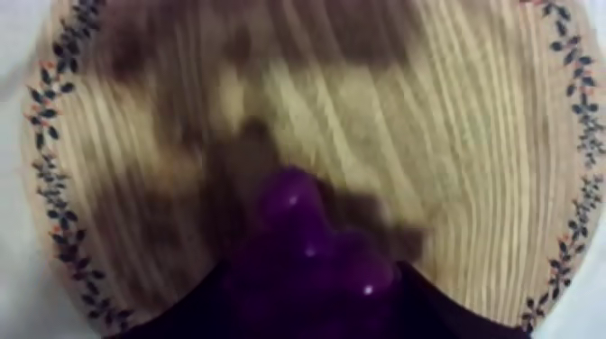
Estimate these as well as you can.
* **depth to the spot at (584, 16):** 5.4 in.
* **viewer distance to the board near (469, 134):** 6.2 in.
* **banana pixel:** No banana visible.
